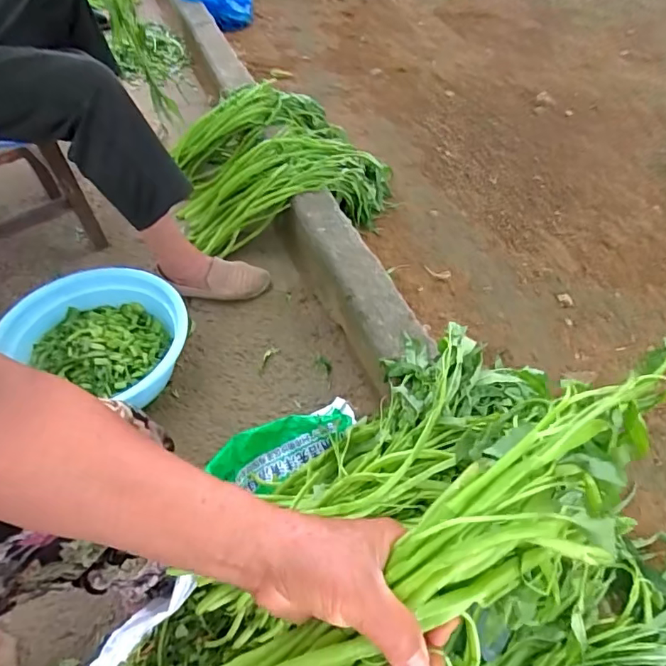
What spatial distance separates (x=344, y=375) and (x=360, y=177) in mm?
475

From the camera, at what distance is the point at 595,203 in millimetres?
1226

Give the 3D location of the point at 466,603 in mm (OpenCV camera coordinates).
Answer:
(71, 145, 270)

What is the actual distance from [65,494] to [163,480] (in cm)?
5.5

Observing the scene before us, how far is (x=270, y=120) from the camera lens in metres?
1.20

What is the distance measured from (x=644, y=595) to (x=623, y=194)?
1055mm

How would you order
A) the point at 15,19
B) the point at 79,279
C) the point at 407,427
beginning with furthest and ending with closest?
the point at 15,19 → the point at 79,279 → the point at 407,427

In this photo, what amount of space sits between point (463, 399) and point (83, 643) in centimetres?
57.0

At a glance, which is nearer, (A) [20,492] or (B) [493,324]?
(A) [20,492]

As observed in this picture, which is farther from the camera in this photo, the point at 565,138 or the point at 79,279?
the point at 565,138

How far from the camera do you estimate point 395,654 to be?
25.3 cm

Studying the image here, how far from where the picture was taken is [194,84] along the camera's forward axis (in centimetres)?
162.0

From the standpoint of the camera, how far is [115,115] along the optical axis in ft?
2.44

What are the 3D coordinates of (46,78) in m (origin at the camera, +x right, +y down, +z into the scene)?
(-0.403, -0.358, 0.711)

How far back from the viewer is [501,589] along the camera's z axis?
0.931 ft

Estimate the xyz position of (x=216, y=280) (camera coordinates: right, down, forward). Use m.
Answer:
(-0.233, -0.106, 1.008)

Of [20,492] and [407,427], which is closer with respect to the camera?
[20,492]

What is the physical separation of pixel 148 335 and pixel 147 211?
0.22 meters

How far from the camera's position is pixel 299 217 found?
1.01m

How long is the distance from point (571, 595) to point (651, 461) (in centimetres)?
32.5

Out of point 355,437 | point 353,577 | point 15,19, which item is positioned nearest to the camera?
point 353,577

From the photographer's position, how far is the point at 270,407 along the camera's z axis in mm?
865

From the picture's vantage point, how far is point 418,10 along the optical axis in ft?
6.57
